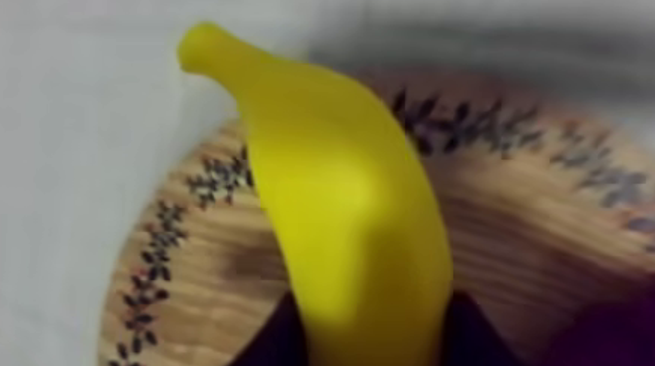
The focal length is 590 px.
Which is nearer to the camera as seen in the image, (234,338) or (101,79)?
(234,338)

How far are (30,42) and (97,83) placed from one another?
2.63 inches

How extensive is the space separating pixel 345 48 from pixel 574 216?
0.113 m

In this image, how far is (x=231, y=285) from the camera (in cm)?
25.1

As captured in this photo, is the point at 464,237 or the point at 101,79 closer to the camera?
the point at 464,237

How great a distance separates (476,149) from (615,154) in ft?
0.168

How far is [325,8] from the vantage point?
0.241 m

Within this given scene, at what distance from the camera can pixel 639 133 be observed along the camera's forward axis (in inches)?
7.81

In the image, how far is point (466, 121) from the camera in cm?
21.1

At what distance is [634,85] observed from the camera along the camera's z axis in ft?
0.653

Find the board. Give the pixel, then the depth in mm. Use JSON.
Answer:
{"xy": [523, 243], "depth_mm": 208}

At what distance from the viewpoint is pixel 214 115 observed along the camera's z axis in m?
0.260

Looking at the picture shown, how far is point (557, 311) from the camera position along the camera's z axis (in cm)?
20.5

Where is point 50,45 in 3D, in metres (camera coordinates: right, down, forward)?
(-0.159, -0.078, 0.300)

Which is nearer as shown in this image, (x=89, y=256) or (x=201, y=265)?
(x=201, y=265)

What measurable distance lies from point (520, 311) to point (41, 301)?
0.255 meters

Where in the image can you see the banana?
(350, 265)

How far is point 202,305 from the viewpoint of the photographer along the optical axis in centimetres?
25.6

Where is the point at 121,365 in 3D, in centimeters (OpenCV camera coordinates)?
(-10.5, 8.9, 26.9)
